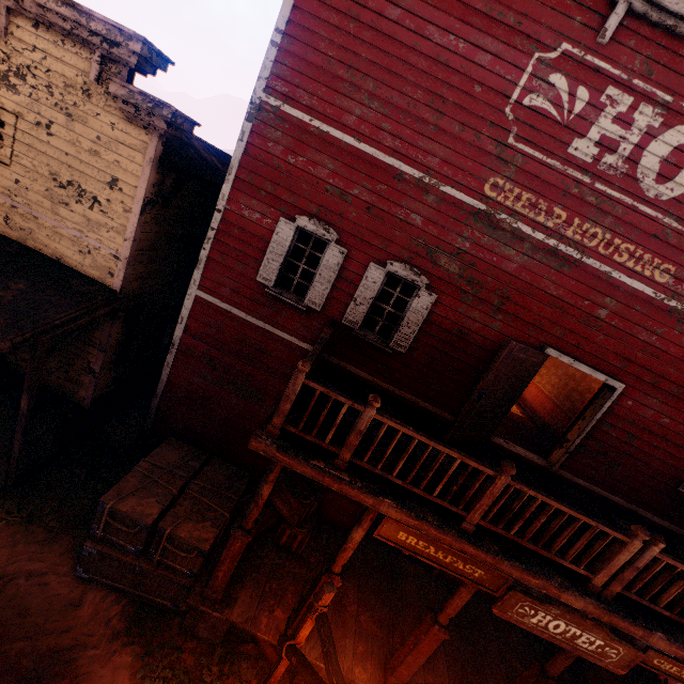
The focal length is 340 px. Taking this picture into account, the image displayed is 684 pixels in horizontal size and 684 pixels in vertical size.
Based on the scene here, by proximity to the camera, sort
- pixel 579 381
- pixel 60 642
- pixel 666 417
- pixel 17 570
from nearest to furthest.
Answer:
pixel 60 642 → pixel 17 570 → pixel 666 417 → pixel 579 381

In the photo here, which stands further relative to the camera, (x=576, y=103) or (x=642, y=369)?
(x=642, y=369)

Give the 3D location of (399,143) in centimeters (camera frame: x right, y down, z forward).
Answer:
(104, -361, 623)

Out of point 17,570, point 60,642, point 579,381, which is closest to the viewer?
point 60,642

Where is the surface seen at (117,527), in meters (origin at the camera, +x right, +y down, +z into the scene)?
(-4.02, 3.31, 6.11)

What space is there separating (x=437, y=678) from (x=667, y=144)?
34.3 ft

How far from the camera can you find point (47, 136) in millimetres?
6844

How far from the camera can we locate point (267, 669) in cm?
629

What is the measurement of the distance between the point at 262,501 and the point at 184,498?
7.33 feet

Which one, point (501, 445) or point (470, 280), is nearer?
point (470, 280)

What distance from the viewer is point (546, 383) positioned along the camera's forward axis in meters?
10.9

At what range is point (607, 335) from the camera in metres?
6.69

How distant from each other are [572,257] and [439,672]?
8387 mm

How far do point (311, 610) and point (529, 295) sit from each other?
21.2 feet

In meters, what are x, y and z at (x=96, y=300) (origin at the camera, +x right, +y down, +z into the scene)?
(-5.08, -0.85, 7.09)

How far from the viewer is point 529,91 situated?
19.0 ft

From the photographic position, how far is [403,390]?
7512 millimetres

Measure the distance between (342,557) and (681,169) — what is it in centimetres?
862

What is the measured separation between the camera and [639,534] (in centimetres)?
429

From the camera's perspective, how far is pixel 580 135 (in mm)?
5859

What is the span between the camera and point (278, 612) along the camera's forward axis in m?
6.35

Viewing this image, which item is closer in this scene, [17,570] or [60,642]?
[60,642]

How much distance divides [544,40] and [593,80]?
105 centimetres
